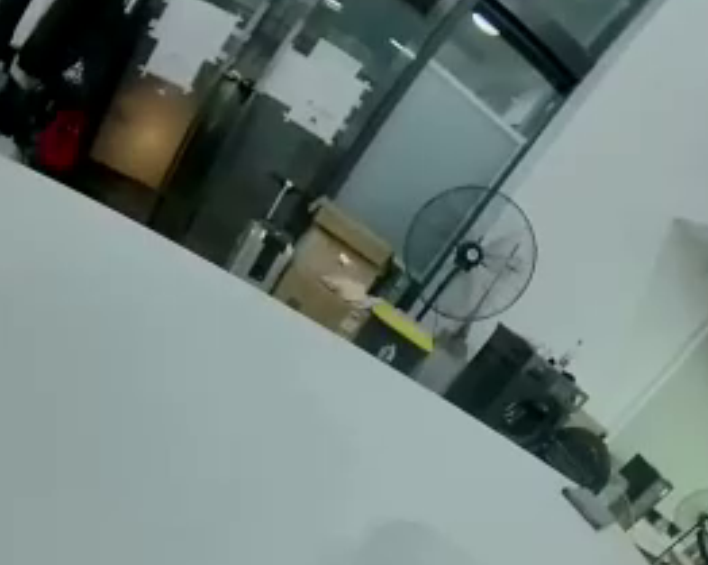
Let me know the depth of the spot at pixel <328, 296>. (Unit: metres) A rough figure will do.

2.15 m

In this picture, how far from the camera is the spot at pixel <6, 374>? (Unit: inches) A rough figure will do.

6 in

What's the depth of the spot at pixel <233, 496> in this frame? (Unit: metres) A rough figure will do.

0.17 m

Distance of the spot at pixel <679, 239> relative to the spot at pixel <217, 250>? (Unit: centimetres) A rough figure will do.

345 cm

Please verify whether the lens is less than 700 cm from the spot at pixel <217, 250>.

yes

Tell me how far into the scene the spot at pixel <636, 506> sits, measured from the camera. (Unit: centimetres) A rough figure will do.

304 cm

